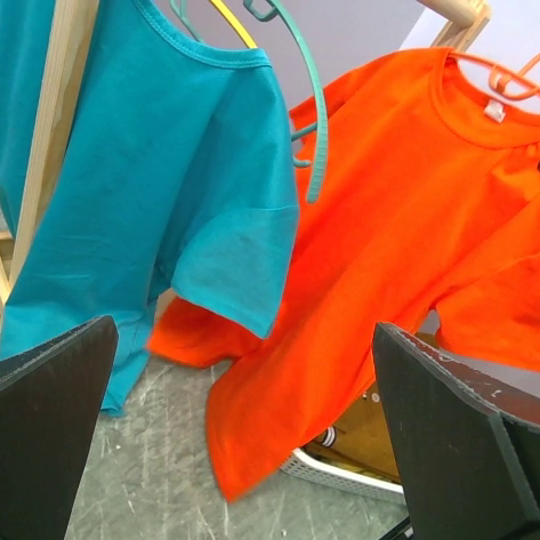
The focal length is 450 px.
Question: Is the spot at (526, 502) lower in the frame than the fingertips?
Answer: Yes.

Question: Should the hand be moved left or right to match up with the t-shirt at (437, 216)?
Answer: The answer is right.

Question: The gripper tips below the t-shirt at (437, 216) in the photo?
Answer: Yes.

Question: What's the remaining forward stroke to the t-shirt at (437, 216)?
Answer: 274 mm in the pointing direction.

